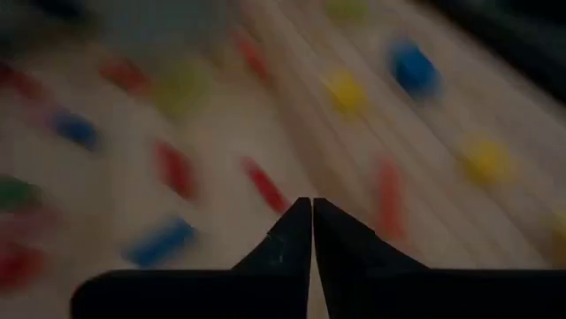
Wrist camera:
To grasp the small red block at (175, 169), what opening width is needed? 0.037 meters
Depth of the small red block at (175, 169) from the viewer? 0.331 meters
